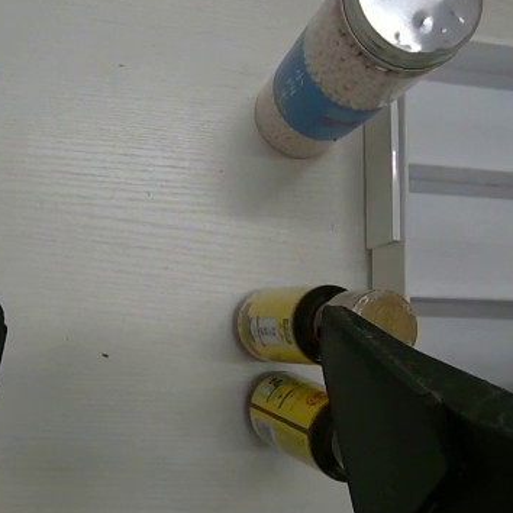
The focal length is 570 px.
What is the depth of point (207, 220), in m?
0.36
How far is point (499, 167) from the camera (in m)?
0.39
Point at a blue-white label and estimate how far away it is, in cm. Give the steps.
Location: (323, 121)
Endpoints: (281, 64), (348, 132)
Size in the image = sqrt((348 - 281)^2 + (132 - 64)^2) = 95 px
True size ≈ 5.3 cm
Depth = focal length * true size / size in the image = 570 * 5.3 / 95 = 31.8 cm
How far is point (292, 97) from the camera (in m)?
0.31
